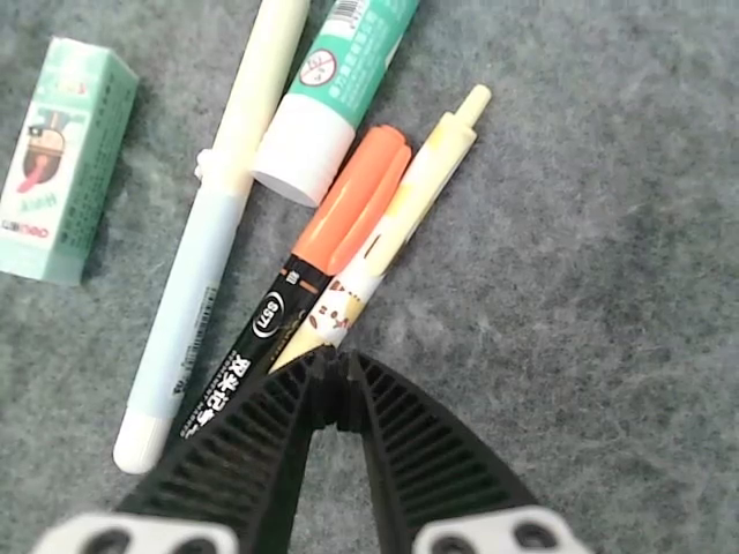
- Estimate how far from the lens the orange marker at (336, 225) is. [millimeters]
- around 128 millimeters
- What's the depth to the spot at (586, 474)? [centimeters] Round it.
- around 13 centimeters
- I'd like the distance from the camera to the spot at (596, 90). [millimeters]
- around 145 millimeters
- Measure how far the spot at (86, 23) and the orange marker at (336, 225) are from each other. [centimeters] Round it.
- around 9 centimeters
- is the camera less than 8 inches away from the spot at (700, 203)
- yes
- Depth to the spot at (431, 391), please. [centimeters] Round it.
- around 13 centimeters
